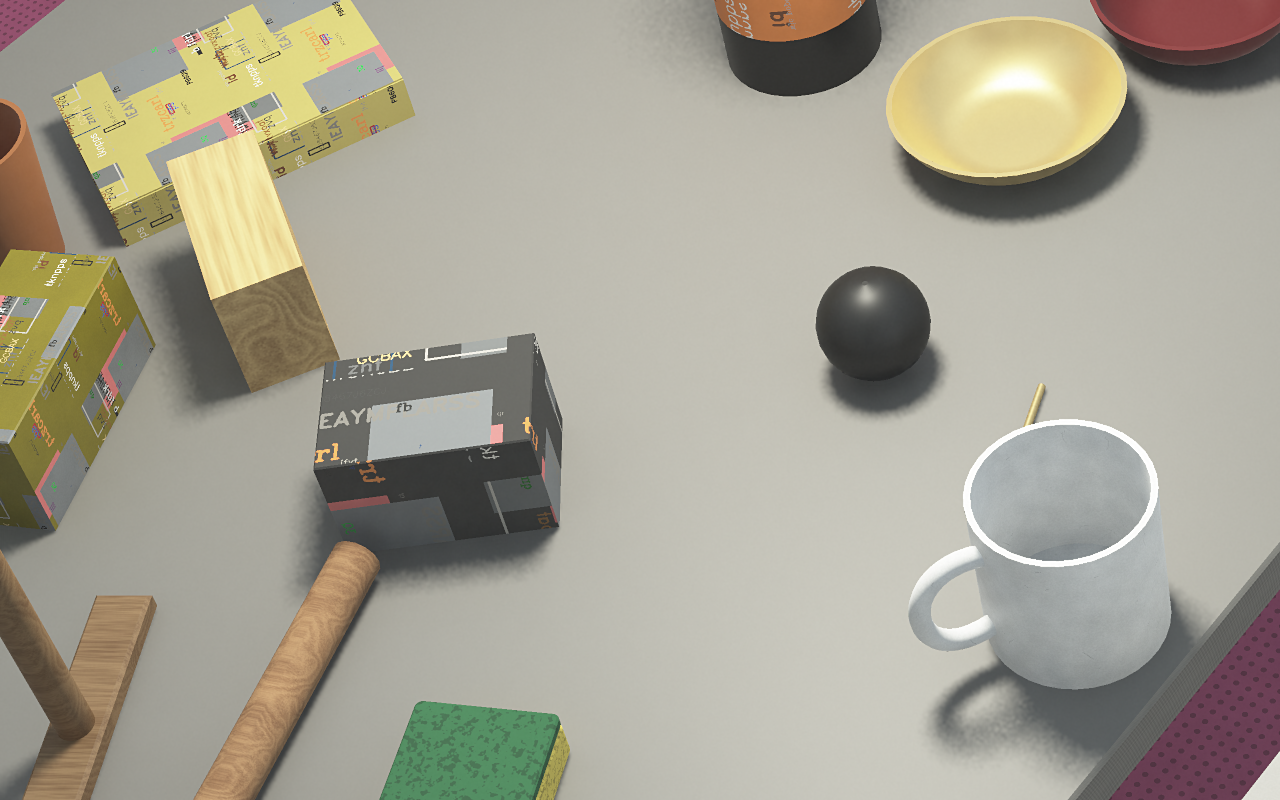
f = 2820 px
what is distance of the book at (228, 90) to the camera
Answer: Roughly 5.3 feet.
How far is the mug at (1059, 517) away from the ball at (873, 323)?
Answer: Estimated: 0.5 feet.
Camera-to-box at (61, 375) range?
Answer: The box at (61, 375) sits about 4.7 feet away.
How far back from the lens is the mug at (1059, 517)?
Answer: Estimated at 4.2 feet.
